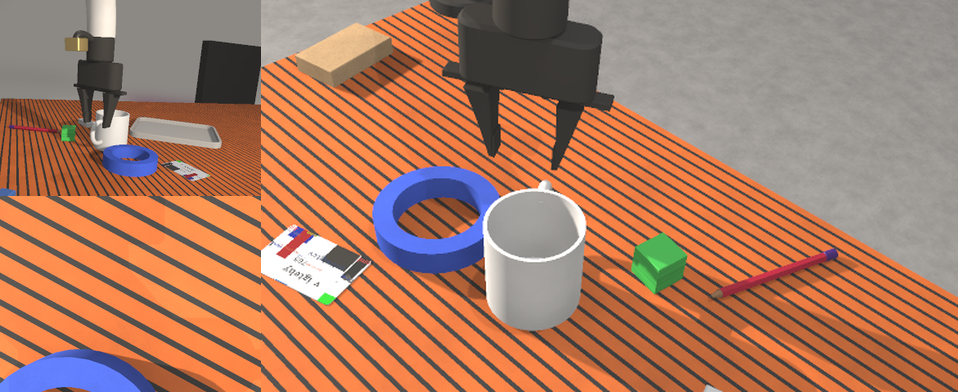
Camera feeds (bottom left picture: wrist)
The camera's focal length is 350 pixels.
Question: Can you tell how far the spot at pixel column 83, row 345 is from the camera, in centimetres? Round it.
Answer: 22

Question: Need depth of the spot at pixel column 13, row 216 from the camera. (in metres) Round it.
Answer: 0.23

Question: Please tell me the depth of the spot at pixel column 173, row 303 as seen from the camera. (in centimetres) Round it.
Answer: 21

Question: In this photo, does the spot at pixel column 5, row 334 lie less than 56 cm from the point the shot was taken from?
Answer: Yes

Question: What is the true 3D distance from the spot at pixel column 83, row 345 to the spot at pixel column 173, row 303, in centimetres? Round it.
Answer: 6

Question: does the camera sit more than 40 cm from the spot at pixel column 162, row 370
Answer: No

